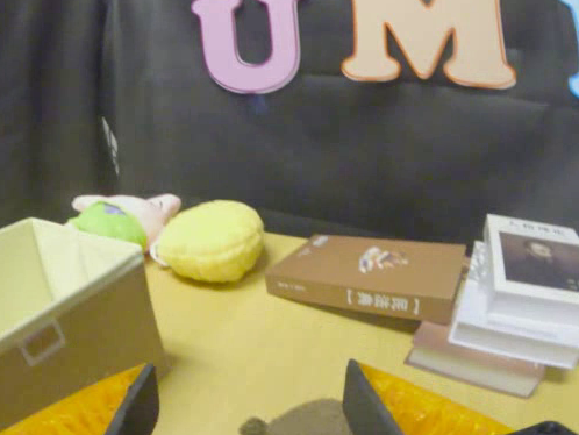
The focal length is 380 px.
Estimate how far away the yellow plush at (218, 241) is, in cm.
58.1
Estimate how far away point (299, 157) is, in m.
0.85
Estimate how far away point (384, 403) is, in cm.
10.7
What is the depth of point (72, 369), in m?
0.27
